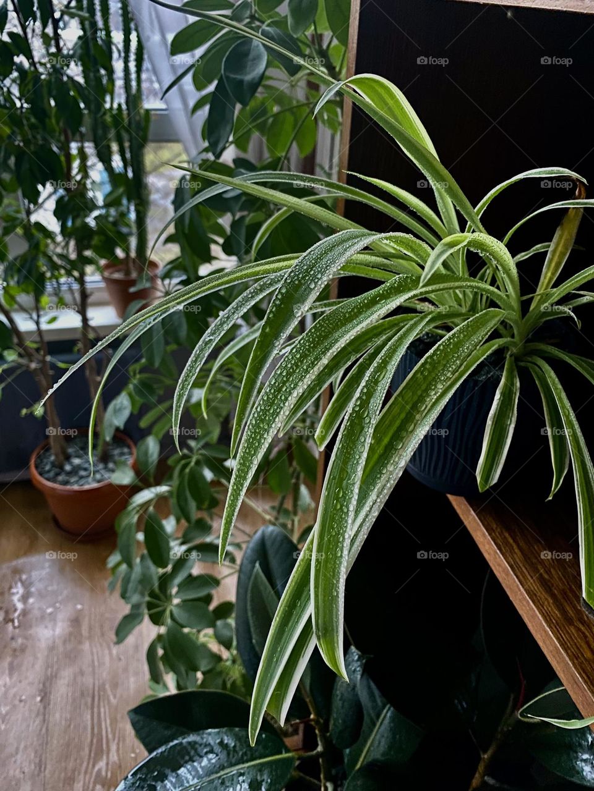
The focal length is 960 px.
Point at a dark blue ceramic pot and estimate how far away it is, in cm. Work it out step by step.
Position in the image: (468, 432)
Endpoints: (392, 387), (549, 473)
Size in pixels = sqrt((549 - 392)**2 + (473 - 387)**2) = 179 px
Physical size ~ 16.8 cm
Depth = focal length * physical size / size in pixels = 960 * 16.8 / 179 = 90.1 cm
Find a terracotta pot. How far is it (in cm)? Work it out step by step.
Position in the image: (83, 500)
Endpoints: (31, 482), (119, 511)
Size in pixels = sqrt((119 - 31)**2 + (511 - 482)**2) = 93 px
Physical size ~ 17.5 cm
Depth = focal length * physical size / size in pixels = 960 * 17.5 / 93 = 180.6 cm
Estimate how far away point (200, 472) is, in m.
1.315
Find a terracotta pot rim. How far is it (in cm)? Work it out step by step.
Position in the image: (64, 486)
Endpoints: (31, 476), (135, 454)
Size in pixels = sqrt((135 - 31)**2 + (476 - 454)**2) = 106 px
Physical size ~ 20.2 cm
Depth = focal length * physical size / size in pixels = 960 * 20.2 / 106 = 182.9 cm
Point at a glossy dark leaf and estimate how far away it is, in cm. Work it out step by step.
Position in the image: (276, 575)
Endpoints: (248, 675), (276, 528)
Size in pixels = sqrt((276 - 248)**2 + (675 - 528)**2) = 150 px
Physical size ~ 18.0 cm
Depth = focal length * physical size / size in pixels = 960 * 18.0 / 150 = 115.2 cm
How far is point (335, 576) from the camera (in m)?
0.774
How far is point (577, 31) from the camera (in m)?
0.947
